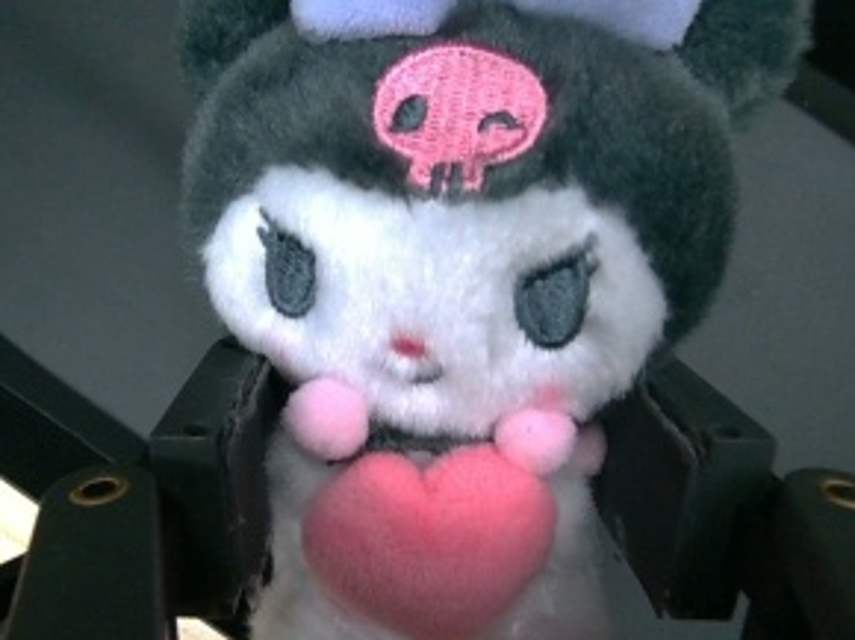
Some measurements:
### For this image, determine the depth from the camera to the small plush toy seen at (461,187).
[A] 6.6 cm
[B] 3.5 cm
[A]

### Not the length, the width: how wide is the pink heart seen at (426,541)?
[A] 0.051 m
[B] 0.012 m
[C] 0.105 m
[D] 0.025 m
[D]

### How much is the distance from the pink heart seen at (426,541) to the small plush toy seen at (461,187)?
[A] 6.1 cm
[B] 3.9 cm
[B]

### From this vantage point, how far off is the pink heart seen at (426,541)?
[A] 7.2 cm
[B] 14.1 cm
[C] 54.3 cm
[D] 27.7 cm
[A]

